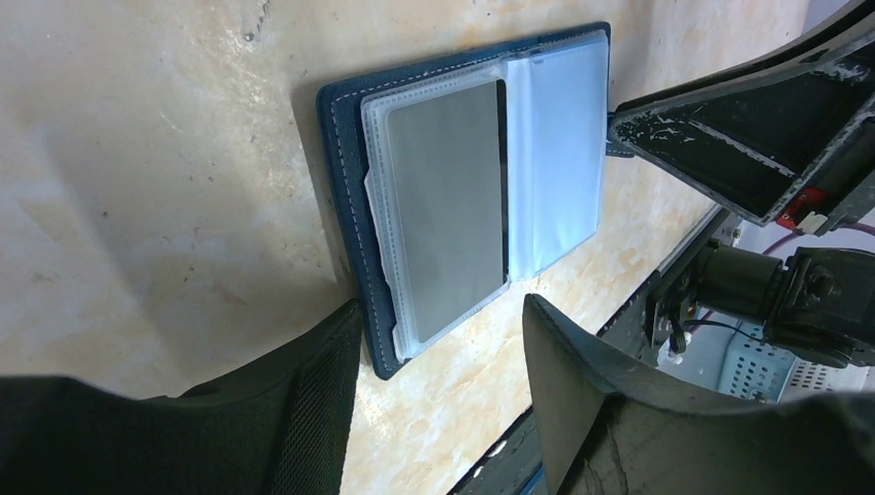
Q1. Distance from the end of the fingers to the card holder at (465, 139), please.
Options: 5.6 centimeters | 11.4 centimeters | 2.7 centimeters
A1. 5.6 centimeters

